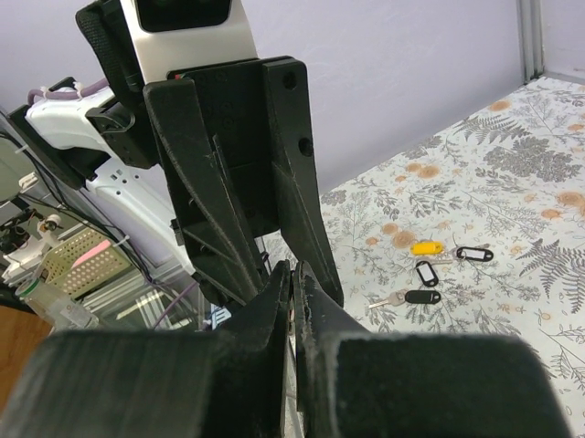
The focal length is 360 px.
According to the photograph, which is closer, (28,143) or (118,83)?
(118,83)

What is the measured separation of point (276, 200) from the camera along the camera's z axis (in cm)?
20.6

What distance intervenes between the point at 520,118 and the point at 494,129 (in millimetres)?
51

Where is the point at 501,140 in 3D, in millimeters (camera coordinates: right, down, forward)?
(387, -157, 667)

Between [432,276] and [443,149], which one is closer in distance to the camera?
[432,276]

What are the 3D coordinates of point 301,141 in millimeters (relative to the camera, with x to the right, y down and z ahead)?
(3, -41, 179)

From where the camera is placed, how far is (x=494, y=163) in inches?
24.74

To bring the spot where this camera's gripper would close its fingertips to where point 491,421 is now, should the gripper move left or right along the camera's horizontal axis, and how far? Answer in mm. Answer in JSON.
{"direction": "right", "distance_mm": 17}

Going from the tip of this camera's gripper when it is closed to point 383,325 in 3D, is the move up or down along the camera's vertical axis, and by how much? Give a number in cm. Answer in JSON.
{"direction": "down", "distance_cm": 12.2}

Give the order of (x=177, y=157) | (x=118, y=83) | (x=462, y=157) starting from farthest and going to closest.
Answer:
1. (x=462, y=157)
2. (x=118, y=83)
3. (x=177, y=157)

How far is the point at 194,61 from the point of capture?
0.170 meters

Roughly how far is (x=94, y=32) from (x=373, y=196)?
577 mm

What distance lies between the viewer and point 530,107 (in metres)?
0.704

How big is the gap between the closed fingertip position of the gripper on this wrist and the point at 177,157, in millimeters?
70

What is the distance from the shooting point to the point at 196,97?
0.515ft

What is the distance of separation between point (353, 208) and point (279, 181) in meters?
0.532

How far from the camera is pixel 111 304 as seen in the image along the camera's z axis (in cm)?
85.3

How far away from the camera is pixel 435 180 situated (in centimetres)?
66.5

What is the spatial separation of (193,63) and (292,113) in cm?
5.3

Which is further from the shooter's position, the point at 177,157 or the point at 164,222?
the point at 164,222

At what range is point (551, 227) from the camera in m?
0.486

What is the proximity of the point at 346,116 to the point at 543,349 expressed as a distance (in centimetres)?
57.1

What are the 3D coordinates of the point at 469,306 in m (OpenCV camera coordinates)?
(0.222, 0.106, 0.455)

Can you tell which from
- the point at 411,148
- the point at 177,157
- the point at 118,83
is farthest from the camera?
the point at 411,148

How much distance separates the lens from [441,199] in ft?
2.035

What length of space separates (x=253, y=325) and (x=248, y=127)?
12.7cm

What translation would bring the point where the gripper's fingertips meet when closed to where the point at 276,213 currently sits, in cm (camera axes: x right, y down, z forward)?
(-1.1, -2.5, 6.6)
